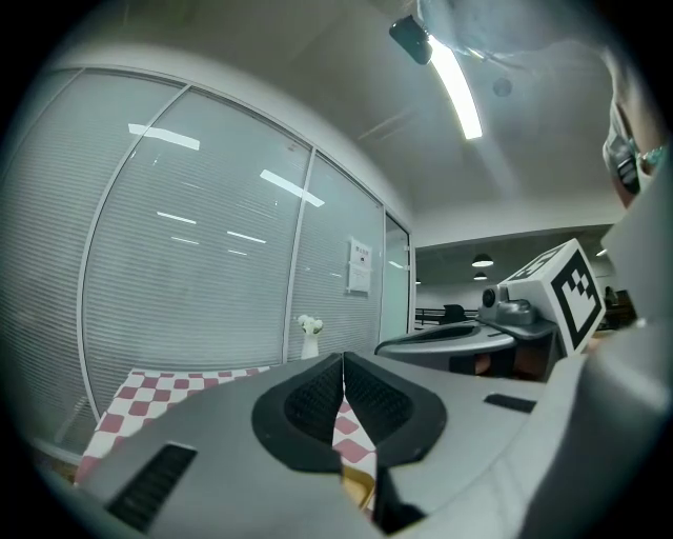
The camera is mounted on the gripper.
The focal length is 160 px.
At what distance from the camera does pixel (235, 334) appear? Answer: Around 27.2in.
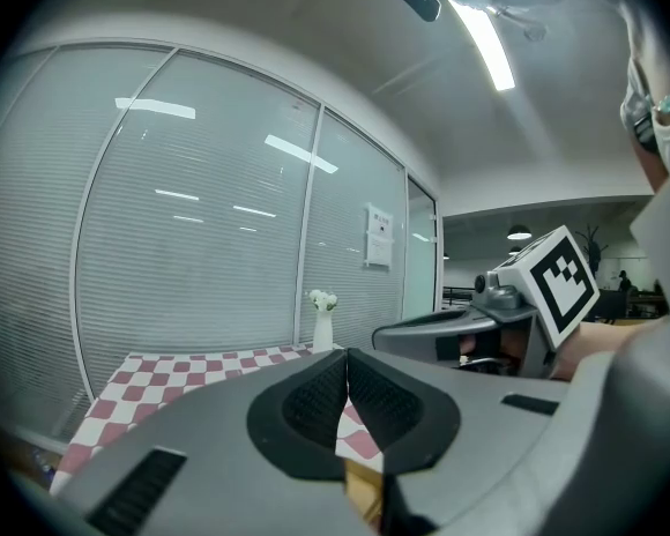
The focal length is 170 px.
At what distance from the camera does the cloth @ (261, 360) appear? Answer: Around 26.5in.
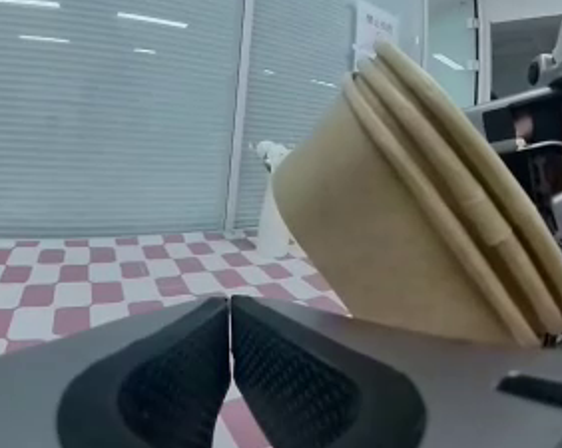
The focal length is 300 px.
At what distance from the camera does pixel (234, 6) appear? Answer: Around 30.8in.
